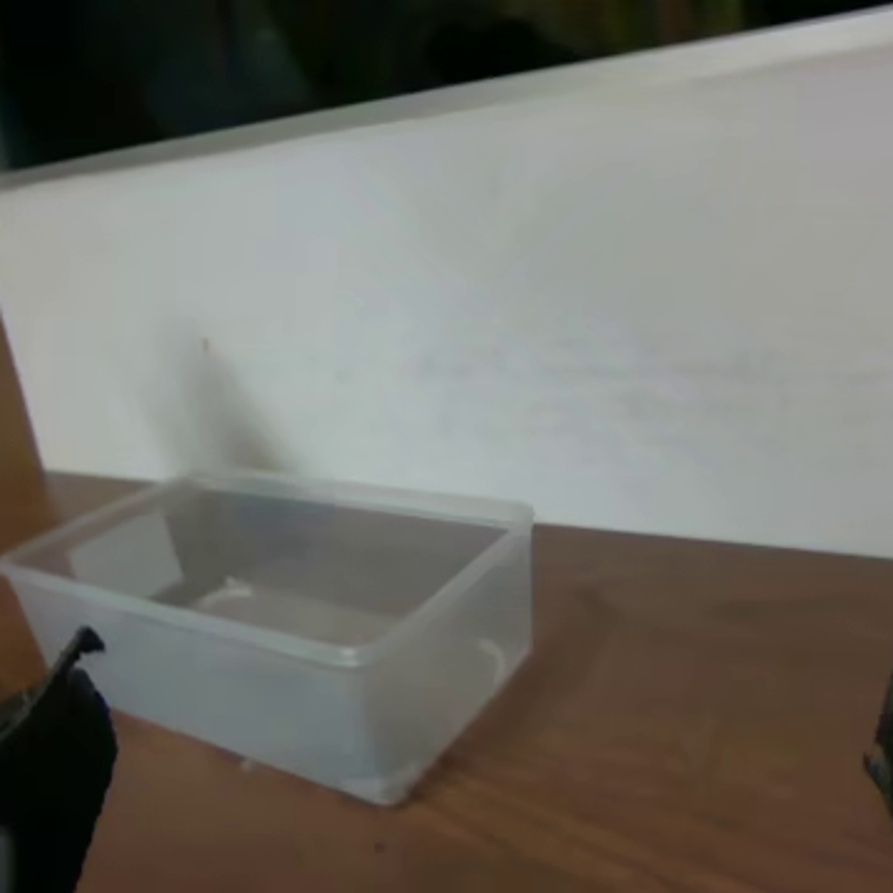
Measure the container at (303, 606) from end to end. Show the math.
True size ~ 31.5 cm
Opposite edges: (21, 603), (521, 662)
Size in pixels = sqrt((521 - 21)**2 + (662 - 603)**2) = 503 px
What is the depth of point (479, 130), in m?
0.61
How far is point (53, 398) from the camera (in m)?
0.99
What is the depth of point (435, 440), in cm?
73.8
